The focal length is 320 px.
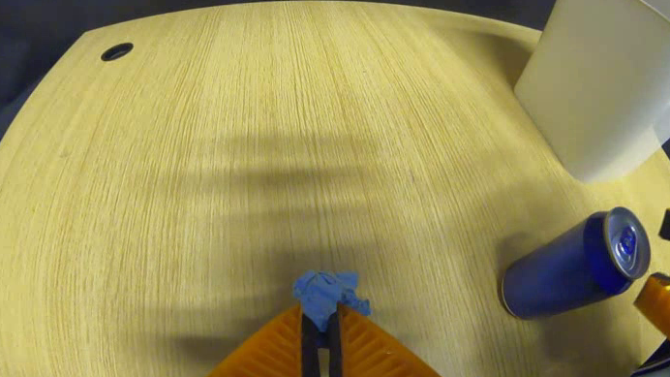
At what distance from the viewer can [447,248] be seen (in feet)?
0.670

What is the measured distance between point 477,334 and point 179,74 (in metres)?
0.372

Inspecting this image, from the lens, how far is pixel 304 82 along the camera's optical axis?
0.906ft

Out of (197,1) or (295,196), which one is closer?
(295,196)

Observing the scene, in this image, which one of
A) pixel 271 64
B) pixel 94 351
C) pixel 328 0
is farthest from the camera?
pixel 328 0

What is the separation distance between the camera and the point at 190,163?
219 millimetres

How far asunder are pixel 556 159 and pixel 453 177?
0.141m

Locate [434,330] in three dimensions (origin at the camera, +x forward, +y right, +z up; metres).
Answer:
(0.172, 0.064, -0.103)

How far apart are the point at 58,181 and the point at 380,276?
28.3cm

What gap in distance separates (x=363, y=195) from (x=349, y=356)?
0.144 meters

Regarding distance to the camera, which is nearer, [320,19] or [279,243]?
[279,243]

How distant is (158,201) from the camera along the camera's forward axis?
0.653 ft

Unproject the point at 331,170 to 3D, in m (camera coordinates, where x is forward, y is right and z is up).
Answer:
(0.230, -0.002, 0.015)

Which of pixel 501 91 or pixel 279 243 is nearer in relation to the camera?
pixel 279 243

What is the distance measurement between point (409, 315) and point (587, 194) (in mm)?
241

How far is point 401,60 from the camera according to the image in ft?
1.044

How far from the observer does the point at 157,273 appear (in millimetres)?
172

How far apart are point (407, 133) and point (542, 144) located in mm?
158

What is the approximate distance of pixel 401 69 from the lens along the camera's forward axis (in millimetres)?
310

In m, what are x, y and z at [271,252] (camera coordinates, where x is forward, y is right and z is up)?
(0.190, -0.040, -0.046)

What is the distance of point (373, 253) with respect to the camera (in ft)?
0.649

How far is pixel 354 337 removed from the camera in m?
0.104

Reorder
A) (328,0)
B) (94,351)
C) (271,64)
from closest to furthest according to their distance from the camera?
(94,351) → (271,64) → (328,0)
